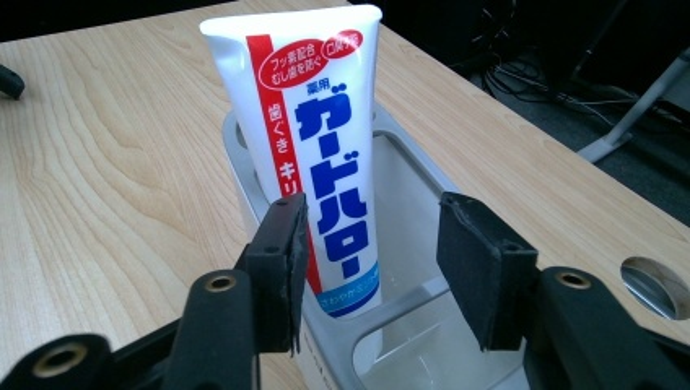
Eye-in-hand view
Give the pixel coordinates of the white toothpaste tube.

314,153

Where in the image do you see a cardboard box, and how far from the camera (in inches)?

I can't answer that: there isn't a cardboard box in the photo.

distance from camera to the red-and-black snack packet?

I can't tell, because I don't see any red-and-black snack packet.

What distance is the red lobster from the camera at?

I don't see any red lobster in this image.

